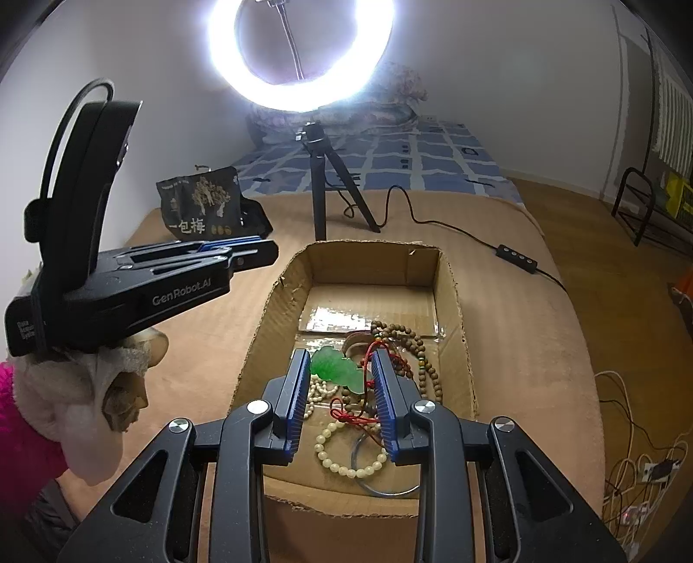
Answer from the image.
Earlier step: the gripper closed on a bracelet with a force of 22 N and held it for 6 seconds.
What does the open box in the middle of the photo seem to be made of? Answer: Cardboard
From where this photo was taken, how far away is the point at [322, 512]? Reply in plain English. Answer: Close to 118 mm.
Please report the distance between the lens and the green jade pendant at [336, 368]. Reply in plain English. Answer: That's 115 mm.
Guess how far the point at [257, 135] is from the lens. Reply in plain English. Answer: It's roughly 1047 mm from the lens.
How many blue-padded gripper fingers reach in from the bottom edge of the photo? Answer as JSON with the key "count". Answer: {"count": 2}
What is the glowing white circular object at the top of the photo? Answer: A ring light
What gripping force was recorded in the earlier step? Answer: 22 N
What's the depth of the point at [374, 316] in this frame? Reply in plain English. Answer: Around 295 mm.
